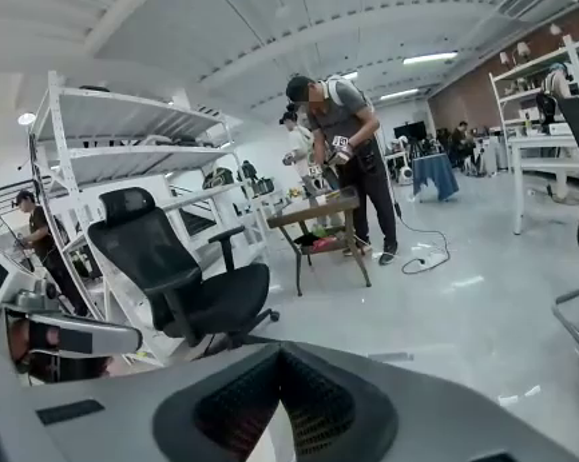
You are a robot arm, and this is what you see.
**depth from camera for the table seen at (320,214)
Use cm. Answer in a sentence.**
The range from the camera to the table seen at (320,214) is 127.3 cm.

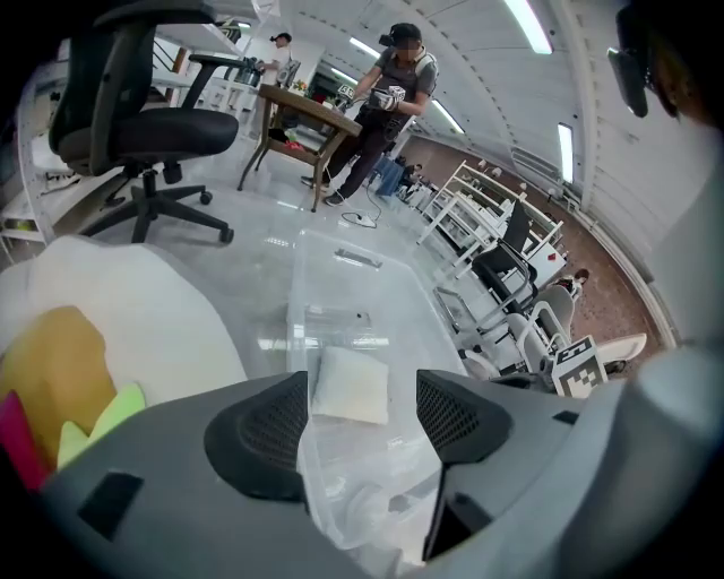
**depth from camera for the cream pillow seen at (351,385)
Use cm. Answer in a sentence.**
The range from the camera to the cream pillow seen at (351,385) is 46.9 cm.

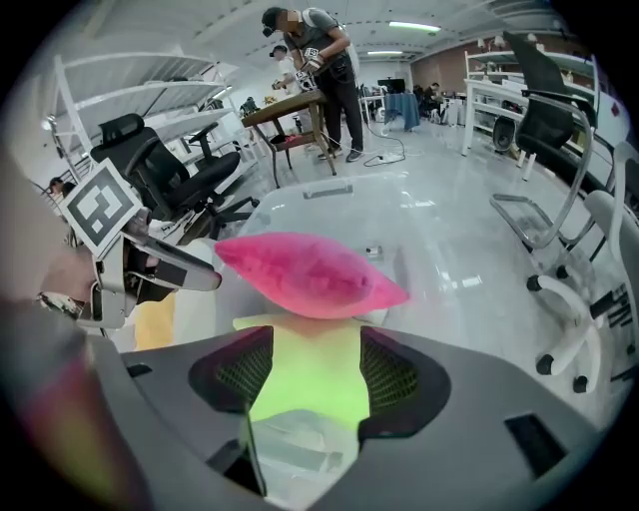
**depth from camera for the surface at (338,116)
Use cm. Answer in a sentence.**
The range from the camera to the surface at (338,116) is 130.1 cm.

